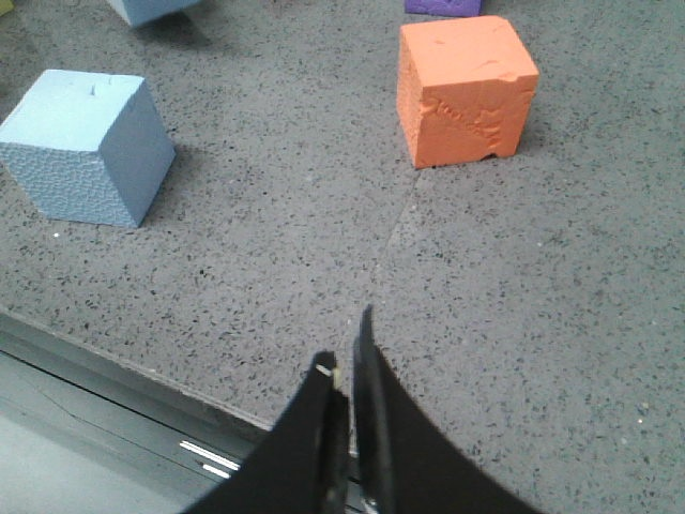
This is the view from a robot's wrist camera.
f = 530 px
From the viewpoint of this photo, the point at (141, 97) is 29.1 cm away.
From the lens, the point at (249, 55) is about 40.4 cm away.
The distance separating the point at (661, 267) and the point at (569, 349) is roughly 7.3 cm.
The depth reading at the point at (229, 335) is 25.9 cm.
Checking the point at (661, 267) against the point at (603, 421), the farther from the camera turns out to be the point at (661, 267).
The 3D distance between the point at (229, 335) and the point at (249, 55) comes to 23.8 cm.
